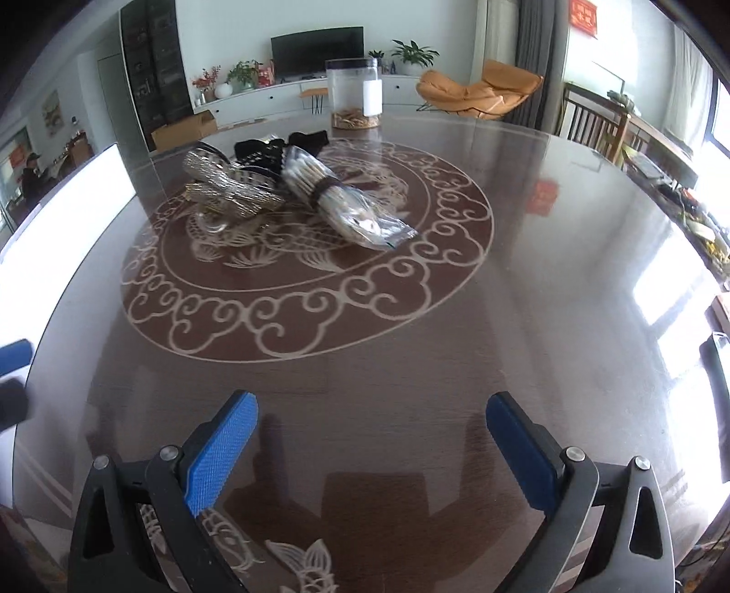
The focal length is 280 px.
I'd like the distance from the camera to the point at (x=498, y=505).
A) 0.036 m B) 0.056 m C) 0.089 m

C) 0.089 m

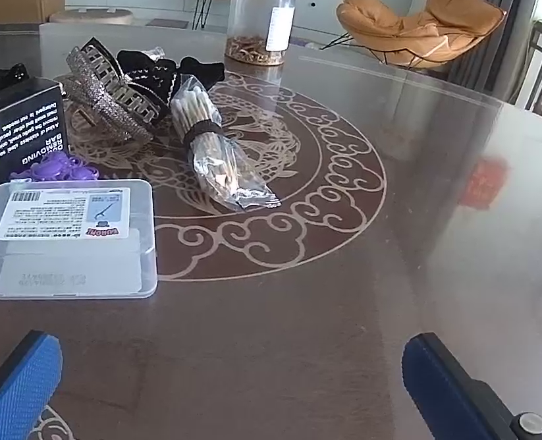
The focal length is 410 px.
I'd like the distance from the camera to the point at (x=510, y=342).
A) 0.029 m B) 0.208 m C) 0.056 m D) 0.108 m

B) 0.208 m

